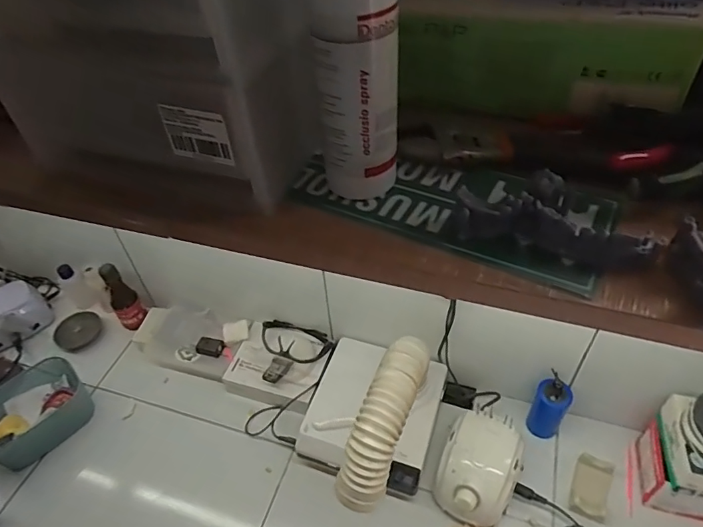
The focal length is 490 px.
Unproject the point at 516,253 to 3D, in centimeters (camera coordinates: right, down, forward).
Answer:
(10.1, -0.6, 30.1)

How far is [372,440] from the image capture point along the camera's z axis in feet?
1.900

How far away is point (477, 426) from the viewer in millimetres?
742

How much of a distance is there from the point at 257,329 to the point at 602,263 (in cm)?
70.9

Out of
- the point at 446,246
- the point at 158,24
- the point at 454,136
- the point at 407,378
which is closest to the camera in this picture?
the point at 446,246

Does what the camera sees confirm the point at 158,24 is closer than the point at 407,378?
Yes

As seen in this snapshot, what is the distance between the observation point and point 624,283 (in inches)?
10.75

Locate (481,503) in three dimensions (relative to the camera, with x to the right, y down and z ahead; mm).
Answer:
(180, 331, 678)

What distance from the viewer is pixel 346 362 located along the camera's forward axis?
34.39 inches

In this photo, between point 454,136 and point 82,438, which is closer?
point 454,136

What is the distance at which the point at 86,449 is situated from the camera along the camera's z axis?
0.797 metres

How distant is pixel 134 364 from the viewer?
89.1cm

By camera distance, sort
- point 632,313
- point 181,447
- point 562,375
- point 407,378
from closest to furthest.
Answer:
point 632,313 → point 407,378 → point 562,375 → point 181,447

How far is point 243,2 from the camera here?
0.256 metres

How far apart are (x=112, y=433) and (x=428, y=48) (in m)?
0.779

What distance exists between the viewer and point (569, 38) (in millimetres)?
345

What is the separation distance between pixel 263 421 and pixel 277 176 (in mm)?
597

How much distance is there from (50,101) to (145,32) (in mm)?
108

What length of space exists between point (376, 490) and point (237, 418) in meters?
0.347

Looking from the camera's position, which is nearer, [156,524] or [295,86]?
[295,86]

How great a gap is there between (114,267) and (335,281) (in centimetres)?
39.1

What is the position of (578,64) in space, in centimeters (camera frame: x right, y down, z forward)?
(16.1, -14.1, 34.9)

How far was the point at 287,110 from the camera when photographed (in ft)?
1.036
